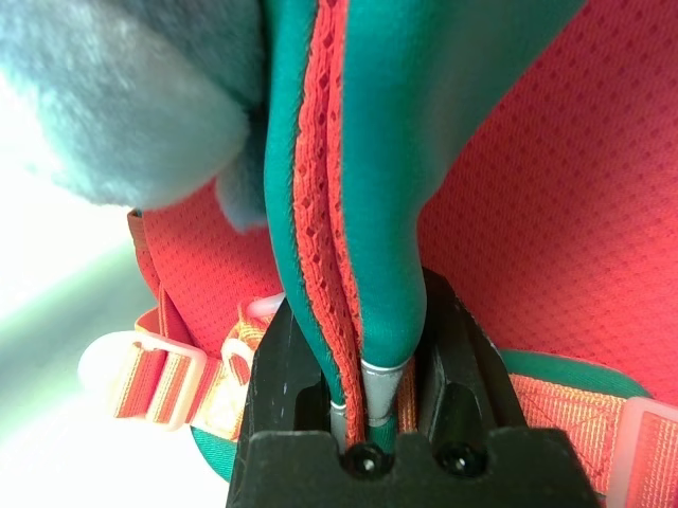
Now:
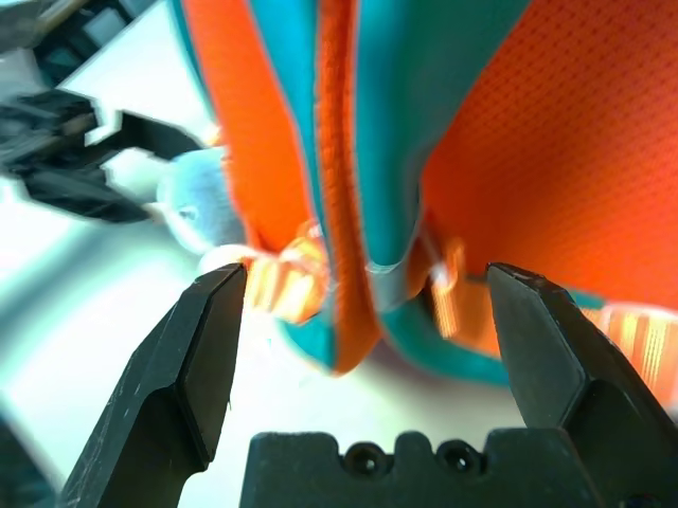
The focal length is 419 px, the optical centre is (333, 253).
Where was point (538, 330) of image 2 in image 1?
on the gripper
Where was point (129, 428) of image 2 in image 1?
on the gripper
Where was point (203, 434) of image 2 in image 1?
on the gripper
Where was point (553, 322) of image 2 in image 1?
on the gripper
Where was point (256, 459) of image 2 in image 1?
on the gripper
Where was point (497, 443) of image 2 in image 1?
on the gripper
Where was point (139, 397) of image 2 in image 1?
on the gripper
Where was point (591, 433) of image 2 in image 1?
on the gripper
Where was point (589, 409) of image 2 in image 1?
on the gripper
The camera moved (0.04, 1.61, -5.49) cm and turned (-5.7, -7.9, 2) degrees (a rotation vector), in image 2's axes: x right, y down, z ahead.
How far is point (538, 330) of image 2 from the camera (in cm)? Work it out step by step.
Same point in image 1: it moves with the camera, so can't triangulate
Depth ≈ 9.2 cm
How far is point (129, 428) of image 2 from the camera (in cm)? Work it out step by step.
Same point in image 1: it moves with the camera, so can't triangulate
Depth ≈ 6.8 cm
